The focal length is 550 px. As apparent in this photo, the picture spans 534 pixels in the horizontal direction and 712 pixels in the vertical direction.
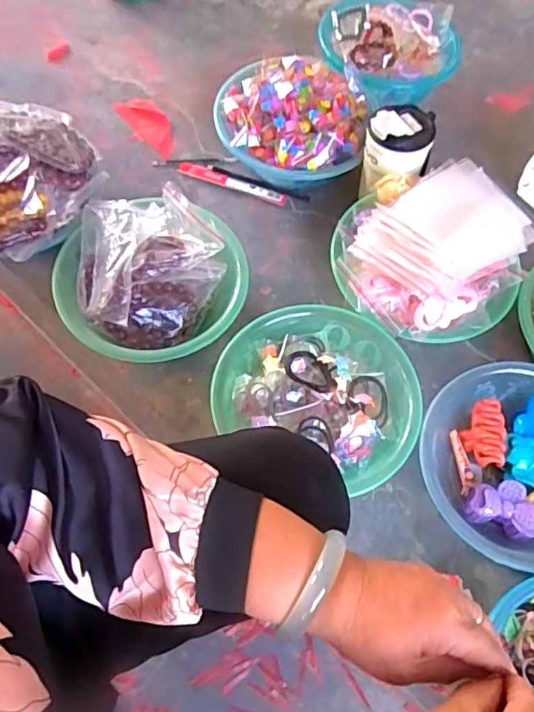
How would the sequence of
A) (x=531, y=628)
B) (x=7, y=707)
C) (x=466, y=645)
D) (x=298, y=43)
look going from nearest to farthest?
(x=7, y=707), (x=466, y=645), (x=531, y=628), (x=298, y=43)

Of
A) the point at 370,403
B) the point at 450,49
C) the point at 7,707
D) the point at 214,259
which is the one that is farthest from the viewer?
the point at 450,49

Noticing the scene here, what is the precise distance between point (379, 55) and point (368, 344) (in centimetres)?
48.9

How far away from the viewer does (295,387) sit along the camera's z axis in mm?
675

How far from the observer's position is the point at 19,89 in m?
1.00

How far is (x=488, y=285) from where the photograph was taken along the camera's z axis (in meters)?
0.72

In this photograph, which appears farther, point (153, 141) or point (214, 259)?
point (153, 141)

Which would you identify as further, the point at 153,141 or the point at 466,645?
the point at 153,141

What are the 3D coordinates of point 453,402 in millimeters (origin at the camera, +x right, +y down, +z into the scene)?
(228, 61, 666)

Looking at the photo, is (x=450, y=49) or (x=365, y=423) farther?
(x=450, y=49)

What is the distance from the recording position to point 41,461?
307 millimetres

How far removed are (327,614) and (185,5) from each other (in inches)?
44.66

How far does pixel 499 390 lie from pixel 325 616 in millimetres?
467

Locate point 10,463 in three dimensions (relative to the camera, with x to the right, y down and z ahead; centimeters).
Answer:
(-13.5, 5.8, 28.5)

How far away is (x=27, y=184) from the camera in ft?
2.34

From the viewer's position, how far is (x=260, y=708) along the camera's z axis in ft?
2.24

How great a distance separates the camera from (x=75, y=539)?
12.10 inches

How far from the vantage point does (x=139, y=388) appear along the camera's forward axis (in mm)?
715

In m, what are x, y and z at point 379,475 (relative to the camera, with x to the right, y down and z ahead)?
(0.125, 0.135, 0.598)

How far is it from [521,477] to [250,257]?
0.46 meters

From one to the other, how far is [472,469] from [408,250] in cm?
27.3

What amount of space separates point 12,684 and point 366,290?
568 millimetres

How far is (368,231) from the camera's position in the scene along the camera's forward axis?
678 millimetres
